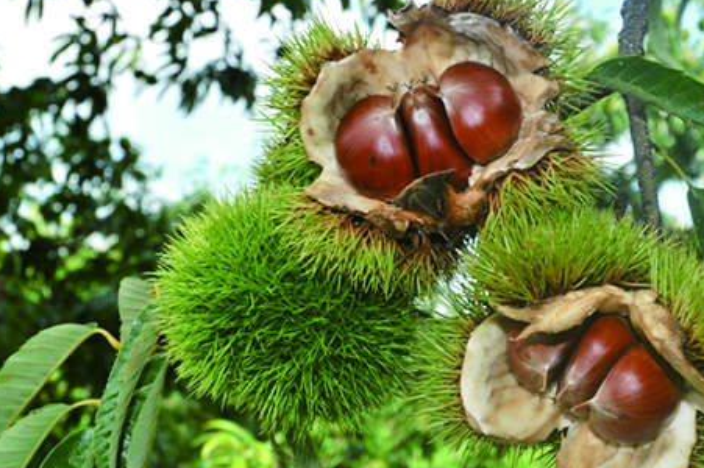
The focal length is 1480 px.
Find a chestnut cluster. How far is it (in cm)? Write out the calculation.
Position in the image: (430, 130)
Edge pixels: (339, 163), (519, 99)
Apparent span = √((519 − 339)² + (163 − 99)²) = 191 px
Physical span ≈ 5.7 cm
Depth = focal length × physical span ÷ apparent span = 1480 × 5.7 ÷ 191 = 44.2 cm
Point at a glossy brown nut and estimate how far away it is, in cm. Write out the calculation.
Position in the image: (373, 148)
Edge pixels: (362, 99), (387, 198)
Apparent span = √((387 − 362)² + (198 − 99)²) = 102 px
Physical span ≈ 3.1 cm
Depth = focal length × physical span ÷ apparent span = 1480 × 3.1 ÷ 102 = 45.0 cm
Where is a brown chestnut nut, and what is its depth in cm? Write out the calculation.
Position in the image: (632, 400)
Edge pixels: (601, 436), (661, 365)
Apparent span = √((661 − 601)² + (436 − 365)²) = 93 px
Physical span ≈ 2.5 cm
Depth = focal length × physical span ÷ apparent span = 1480 × 2.5 ÷ 93 = 39.8 cm
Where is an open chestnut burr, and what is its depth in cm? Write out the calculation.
Position in the image: (428, 122)
Edge pixels: (306, 191), (547, 66)
Apparent span = √((547 − 306)² + (191 − 66)²) = 271 px
Physical span ≈ 8.1 cm
Depth = focal length × physical span ÷ apparent span = 1480 × 8.1 ÷ 271 = 44.2 cm
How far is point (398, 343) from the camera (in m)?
0.457
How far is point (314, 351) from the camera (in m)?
0.446
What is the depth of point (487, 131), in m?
0.437
